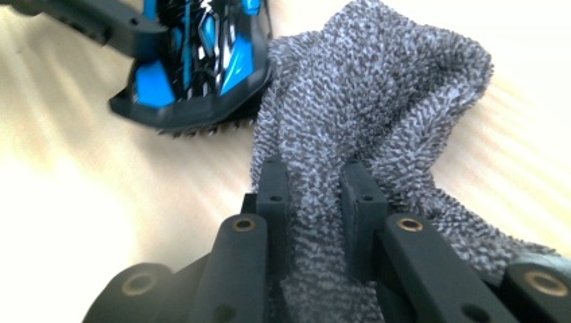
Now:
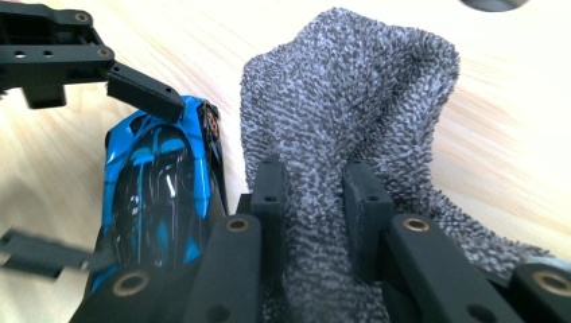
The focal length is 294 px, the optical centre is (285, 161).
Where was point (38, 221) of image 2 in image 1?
[70, 51]
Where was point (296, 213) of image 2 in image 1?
moved
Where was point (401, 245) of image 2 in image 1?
on the gripper
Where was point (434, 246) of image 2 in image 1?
on the gripper
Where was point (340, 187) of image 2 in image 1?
moved
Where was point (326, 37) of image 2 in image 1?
moved
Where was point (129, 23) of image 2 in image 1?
out of view
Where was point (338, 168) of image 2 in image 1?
moved
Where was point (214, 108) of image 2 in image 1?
out of view
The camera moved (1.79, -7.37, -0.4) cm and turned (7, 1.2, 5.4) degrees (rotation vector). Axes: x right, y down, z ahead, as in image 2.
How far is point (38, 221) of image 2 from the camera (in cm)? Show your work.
Match in image 1: (70, 51)
Lens distortion: small
Corrected for the turn = (70, 51) rotated by (-7, -1.2, -5.4) degrees = (60, 109)
Disparity in y = 109 - 221 = -112 px
Pixels from centre = 109 - 161 = -52 px
Depth = (focal length * move down - pixels from centre * move ahead) / disparity = (294 * (-7.37) - (-52) * (-0.4)) / (-112) = (-2166.78 - 20.8) / (-112) = -2187.58 / (-112) = 19.5 cm
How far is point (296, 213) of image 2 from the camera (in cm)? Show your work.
Match in image 1: it moved, so can't triangulate
Depth by eye: about 7.8 cm
